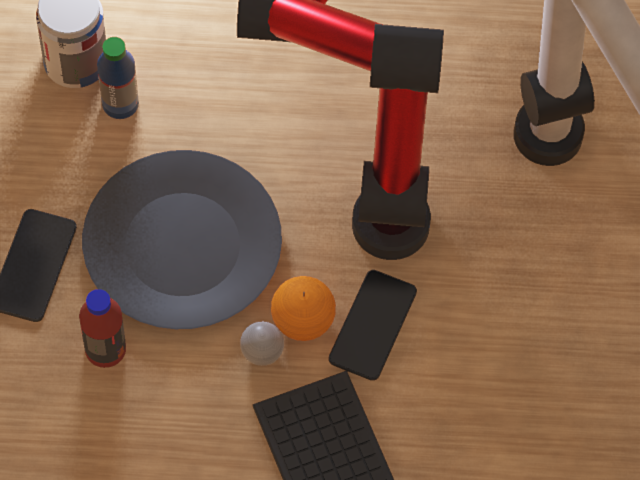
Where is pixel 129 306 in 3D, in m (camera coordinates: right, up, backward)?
(-0.248, -0.087, -3.159)

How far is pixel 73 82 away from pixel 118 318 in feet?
1.343

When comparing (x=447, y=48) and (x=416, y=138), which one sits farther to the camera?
(x=447, y=48)

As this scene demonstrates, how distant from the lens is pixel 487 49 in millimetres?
3362

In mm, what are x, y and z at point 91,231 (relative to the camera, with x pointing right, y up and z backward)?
(-302, 11, -3205)

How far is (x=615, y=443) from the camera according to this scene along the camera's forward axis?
3108mm

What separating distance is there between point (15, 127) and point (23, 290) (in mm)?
249

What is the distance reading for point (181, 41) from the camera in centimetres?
335.8

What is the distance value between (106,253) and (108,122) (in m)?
0.204

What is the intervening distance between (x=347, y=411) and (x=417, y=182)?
1.007 feet

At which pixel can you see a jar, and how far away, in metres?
[71, 40], 3.208 metres

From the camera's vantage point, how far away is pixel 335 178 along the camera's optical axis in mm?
3269

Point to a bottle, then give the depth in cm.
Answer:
(102,329), 304.1 cm

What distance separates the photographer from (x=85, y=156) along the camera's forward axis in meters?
3.276

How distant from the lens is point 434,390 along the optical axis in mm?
3136

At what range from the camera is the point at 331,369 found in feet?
10.322

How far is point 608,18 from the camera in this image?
2952 mm

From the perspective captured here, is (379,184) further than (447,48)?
No
